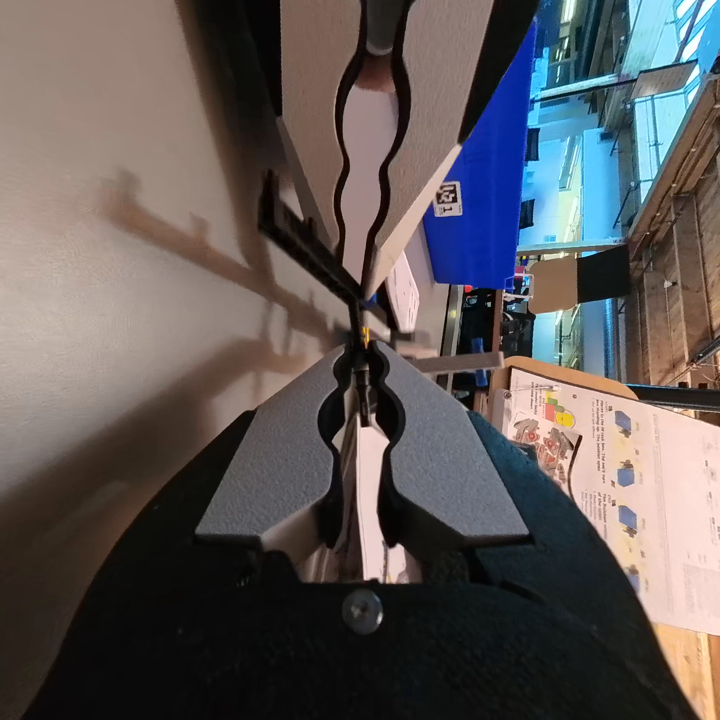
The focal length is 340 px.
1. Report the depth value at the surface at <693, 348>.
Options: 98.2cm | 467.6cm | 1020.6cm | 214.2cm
467.6cm
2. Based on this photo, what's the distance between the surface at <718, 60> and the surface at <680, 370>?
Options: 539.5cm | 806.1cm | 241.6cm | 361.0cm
361.0cm
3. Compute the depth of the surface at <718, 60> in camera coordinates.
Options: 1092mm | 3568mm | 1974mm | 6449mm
3568mm
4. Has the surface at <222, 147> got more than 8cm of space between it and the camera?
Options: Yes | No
Yes
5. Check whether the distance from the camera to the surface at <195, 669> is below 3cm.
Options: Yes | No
No
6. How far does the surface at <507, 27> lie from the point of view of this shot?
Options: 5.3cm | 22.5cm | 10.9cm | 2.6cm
10.9cm
